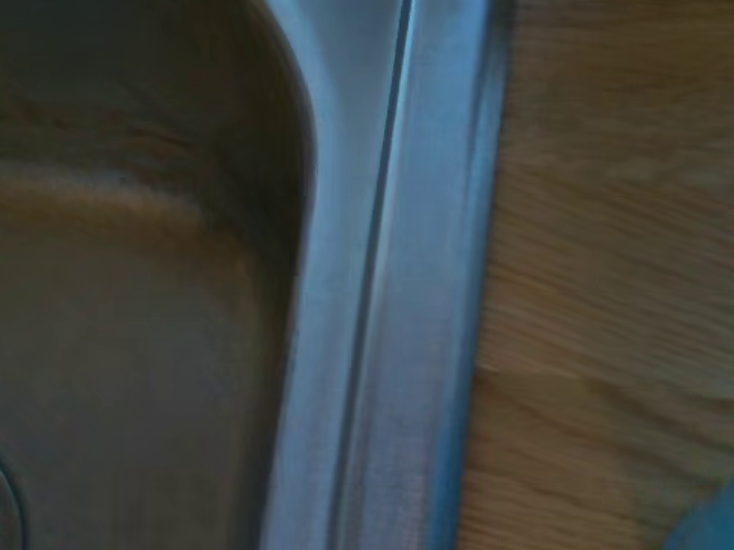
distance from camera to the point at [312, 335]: 214 mm.
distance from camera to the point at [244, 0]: 240 mm.
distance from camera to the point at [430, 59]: 227 mm.
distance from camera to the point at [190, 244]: 415 mm.
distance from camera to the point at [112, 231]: 419 mm.
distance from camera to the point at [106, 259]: 417 mm.
